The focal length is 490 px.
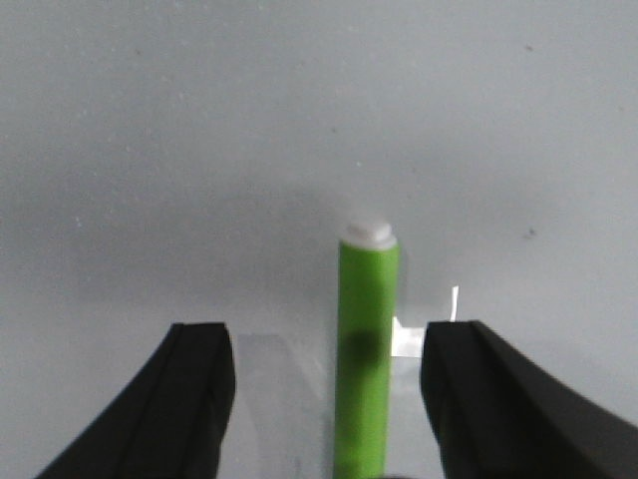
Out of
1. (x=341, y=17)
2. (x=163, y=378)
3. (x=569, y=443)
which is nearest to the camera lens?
(x=569, y=443)

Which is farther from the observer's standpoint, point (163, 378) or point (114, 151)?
point (114, 151)

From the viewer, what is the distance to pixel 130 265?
142 millimetres

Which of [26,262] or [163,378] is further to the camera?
[26,262]

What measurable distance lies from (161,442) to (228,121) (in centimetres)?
8.5

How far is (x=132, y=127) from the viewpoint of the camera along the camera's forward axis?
13.4 cm

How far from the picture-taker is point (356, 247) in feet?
0.443

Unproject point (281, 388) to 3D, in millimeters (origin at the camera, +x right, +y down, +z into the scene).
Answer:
(-10, 49, 149)

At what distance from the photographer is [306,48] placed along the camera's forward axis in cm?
13.0

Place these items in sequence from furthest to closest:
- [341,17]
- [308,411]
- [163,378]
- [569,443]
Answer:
[308,411]
[341,17]
[163,378]
[569,443]

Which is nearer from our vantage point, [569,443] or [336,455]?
[569,443]

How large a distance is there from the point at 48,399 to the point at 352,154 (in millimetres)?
117

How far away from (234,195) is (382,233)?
43 mm

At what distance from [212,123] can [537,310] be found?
0.353 feet

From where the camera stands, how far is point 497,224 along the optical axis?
0.140 m

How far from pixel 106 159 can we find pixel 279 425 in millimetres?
94

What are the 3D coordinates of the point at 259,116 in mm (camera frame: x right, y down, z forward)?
(-15, -30, 134)

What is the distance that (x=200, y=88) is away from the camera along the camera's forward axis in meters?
0.132

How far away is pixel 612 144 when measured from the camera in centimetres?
13.6

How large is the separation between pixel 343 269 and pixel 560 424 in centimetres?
7.2

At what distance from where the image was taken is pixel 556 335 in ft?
0.481

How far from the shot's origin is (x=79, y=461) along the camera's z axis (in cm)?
7.2

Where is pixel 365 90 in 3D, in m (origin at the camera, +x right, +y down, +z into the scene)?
(0.013, -0.037, 0.132)
